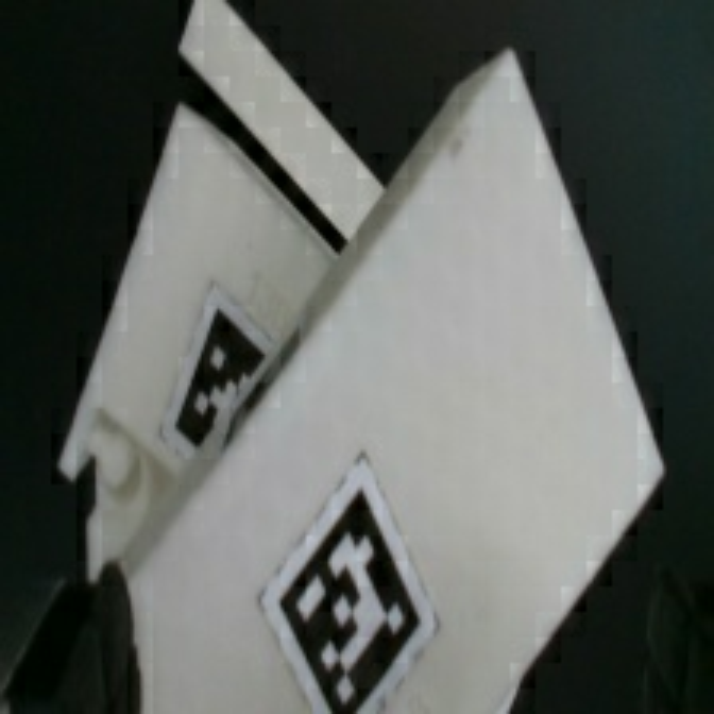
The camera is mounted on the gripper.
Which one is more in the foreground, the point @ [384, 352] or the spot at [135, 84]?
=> point @ [384, 352]
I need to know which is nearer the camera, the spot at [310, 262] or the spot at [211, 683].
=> spot at [211, 683]
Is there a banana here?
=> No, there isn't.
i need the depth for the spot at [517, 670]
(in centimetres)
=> 10.5
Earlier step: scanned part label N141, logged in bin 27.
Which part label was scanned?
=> The scanned part label was N141.
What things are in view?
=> White panel-like parts, black-and-white square markers, dark gripper fingers
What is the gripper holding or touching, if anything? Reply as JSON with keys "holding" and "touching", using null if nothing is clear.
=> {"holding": null, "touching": null}
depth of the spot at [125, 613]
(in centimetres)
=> 8.8
